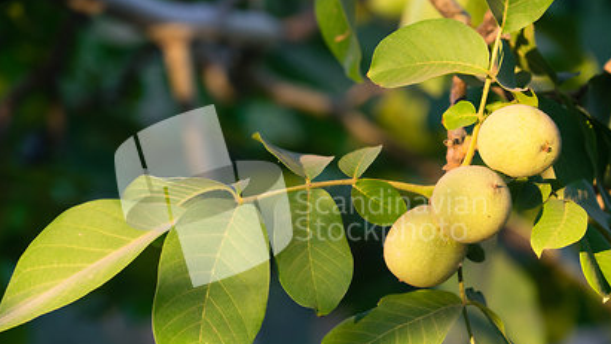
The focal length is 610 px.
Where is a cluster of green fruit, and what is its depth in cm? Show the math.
Position in the image: (472, 197)
Endpoints: (399, 277), (546, 115)
Apparent size = √((546 − 399)² + (277 − 115)²) = 219 px
Real size ≈ 11.2 cm
Depth = focal length × real size / apparent size = 610 × 11.2 / 219 = 31.2 cm
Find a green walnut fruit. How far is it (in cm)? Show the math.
Position in the image: (421, 249)
Endpoints: (394, 224), (449, 276)
Apparent size = √((449 − 394)² + (276 − 224)²) = 76 px
Real size ≈ 4.1 cm
Depth = focal length × real size / apparent size = 610 × 4.1 / 76 = 32.9 cm
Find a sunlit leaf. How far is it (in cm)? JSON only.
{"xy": [67, 264], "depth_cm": 32.7}
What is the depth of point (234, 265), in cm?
32.0
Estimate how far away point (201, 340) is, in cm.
31.2
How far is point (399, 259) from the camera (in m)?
0.329
